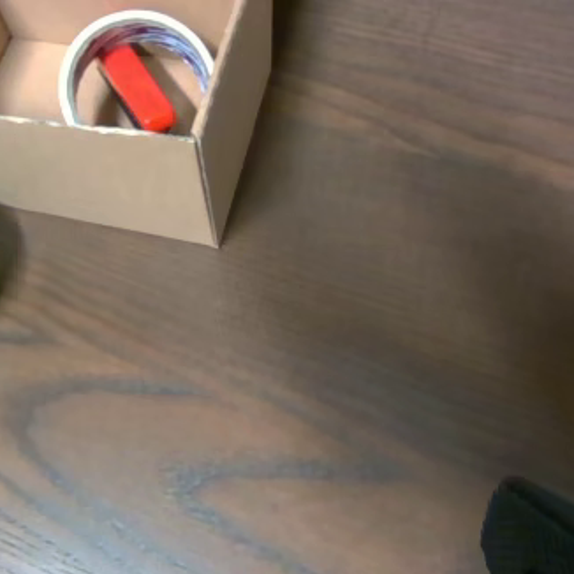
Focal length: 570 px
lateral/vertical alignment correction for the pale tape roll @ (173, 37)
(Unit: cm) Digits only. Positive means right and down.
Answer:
-2.3, -8.0
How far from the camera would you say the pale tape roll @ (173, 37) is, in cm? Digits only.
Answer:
33.2
